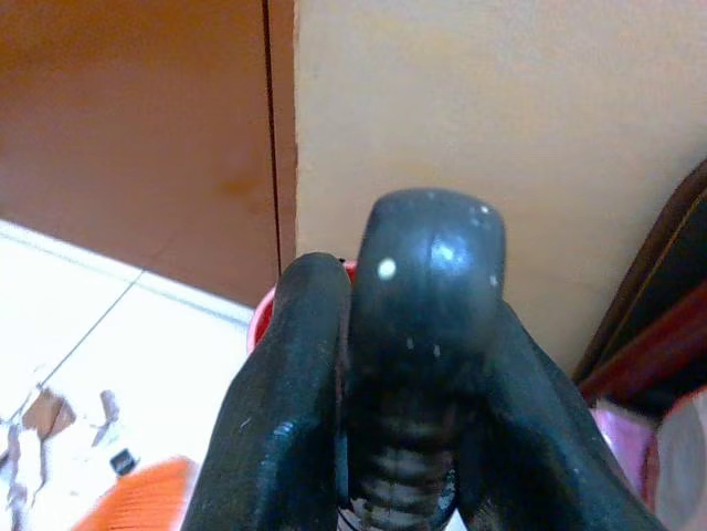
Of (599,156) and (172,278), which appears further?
(172,278)

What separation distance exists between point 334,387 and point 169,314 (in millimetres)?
979

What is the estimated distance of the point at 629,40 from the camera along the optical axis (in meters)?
0.367

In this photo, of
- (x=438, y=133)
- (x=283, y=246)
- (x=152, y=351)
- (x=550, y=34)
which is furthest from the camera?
(x=152, y=351)

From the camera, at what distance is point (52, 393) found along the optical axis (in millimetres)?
823

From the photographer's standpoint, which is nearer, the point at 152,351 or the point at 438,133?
the point at 438,133

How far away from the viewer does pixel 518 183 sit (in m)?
0.495

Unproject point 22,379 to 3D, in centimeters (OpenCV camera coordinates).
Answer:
(-63.7, 23.5, 85.1)

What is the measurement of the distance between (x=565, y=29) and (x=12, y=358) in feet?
3.527

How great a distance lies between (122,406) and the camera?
804 mm

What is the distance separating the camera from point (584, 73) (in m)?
0.396

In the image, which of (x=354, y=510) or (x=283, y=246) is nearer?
(x=354, y=510)

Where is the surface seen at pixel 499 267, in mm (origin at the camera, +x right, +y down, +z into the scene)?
(20, 1, 61)

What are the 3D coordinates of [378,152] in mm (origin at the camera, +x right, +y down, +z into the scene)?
(30, -128, 533)

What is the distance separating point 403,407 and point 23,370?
105.6 centimetres

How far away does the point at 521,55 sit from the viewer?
40.3 centimetres

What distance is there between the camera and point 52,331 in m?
0.926

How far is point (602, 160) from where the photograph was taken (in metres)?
0.446

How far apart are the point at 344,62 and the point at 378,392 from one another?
0.467m

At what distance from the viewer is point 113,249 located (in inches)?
35.44

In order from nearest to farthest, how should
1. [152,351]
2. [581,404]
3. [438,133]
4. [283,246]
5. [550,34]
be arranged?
[581,404]
[550,34]
[438,133]
[283,246]
[152,351]

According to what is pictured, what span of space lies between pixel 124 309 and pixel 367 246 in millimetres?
1033

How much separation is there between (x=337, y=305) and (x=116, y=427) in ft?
2.839
